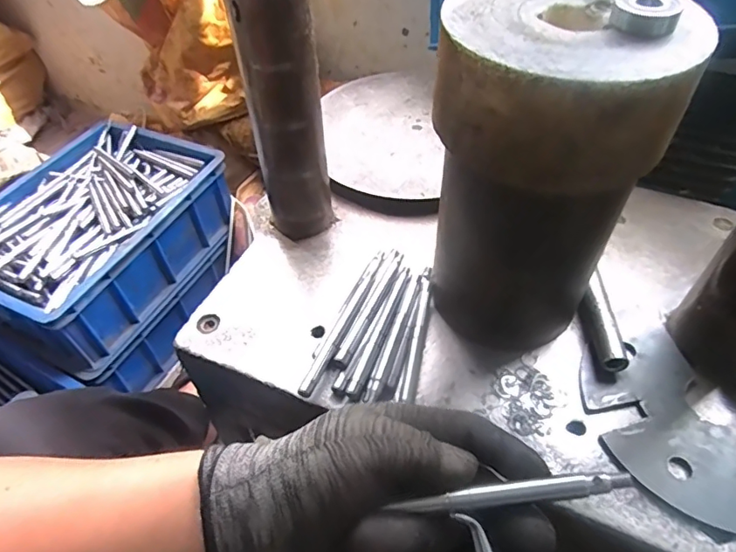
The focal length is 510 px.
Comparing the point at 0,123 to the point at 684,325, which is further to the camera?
the point at 0,123

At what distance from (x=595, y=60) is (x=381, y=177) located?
1.080ft

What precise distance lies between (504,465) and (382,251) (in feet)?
0.93

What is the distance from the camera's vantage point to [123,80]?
1.39 m

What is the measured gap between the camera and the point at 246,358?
45.1cm

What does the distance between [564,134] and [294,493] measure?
0.23m

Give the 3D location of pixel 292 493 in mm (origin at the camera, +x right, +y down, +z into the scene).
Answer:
(-38, 107, 254)

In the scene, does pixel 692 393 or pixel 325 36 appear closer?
pixel 692 393

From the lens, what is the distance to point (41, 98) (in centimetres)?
155.4

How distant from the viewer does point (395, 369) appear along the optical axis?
420 millimetres

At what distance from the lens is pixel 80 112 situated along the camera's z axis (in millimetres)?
1583

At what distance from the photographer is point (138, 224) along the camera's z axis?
32.61 inches

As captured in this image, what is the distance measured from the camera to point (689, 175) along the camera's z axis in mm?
676

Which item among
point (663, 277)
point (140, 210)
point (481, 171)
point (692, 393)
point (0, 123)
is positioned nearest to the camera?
point (481, 171)

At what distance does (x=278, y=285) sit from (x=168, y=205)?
43.0 cm

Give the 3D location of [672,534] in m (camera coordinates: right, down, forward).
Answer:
(0.205, 0.174, 0.346)

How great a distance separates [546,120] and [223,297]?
1.118 feet

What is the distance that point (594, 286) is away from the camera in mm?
456

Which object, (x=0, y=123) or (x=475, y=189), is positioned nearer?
(x=475, y=189)

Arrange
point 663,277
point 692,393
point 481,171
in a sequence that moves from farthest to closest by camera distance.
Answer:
1. point 663,277
2. point 692,393
3. point 481,171

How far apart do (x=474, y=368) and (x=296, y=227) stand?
0.747ft

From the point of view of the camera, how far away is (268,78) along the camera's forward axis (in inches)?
16.19

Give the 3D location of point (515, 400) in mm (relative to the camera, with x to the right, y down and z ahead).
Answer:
(118, 100, 412)
